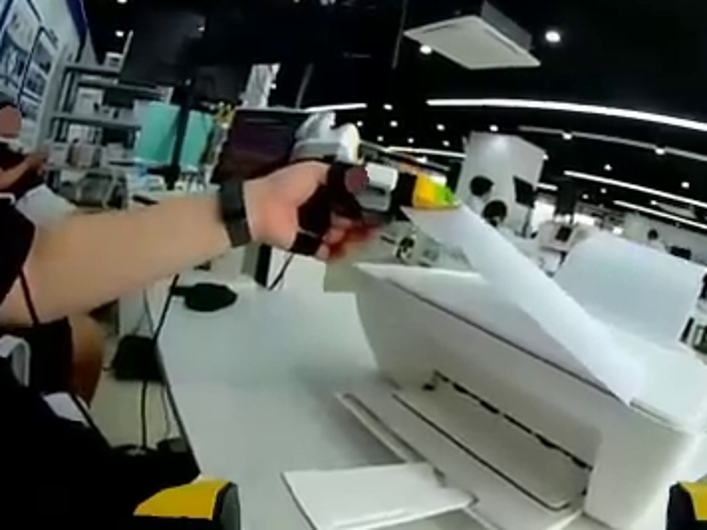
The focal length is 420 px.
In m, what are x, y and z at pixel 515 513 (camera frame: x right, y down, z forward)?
(0.121, 0.200, 0.273)

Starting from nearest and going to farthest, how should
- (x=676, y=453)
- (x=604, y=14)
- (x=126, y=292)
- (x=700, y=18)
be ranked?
(x=676, y=453) → (x=126, y=292) → (x=700, y=18) → (x=604, y=14)

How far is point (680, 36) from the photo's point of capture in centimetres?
204.0

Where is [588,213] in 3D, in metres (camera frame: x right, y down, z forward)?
(2.767, -0.671, 4.394)

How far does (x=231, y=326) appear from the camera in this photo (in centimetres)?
62.5

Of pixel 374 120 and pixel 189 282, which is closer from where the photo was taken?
pixel 189 282

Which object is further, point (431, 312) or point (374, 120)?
point (374, 120)

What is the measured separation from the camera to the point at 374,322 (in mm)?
509

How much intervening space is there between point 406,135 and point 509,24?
86.49 inches

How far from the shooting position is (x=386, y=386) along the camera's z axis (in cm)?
52.7

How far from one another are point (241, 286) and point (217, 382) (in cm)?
40.4

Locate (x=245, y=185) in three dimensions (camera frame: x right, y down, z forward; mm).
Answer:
(-109, -78, 401)

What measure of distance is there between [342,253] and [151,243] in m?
0.199

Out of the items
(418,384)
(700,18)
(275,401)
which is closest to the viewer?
(275,401)

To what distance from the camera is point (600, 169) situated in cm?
430.1

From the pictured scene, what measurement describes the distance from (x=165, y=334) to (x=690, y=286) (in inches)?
29.41

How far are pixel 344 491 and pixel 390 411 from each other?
7.10 inches

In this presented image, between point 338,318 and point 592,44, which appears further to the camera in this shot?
point 592,44

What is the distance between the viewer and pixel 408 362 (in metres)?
0.507

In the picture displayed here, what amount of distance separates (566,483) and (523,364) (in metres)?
0.144

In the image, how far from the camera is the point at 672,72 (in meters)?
2.554

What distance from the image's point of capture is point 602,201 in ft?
14.387

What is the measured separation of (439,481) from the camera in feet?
0.994
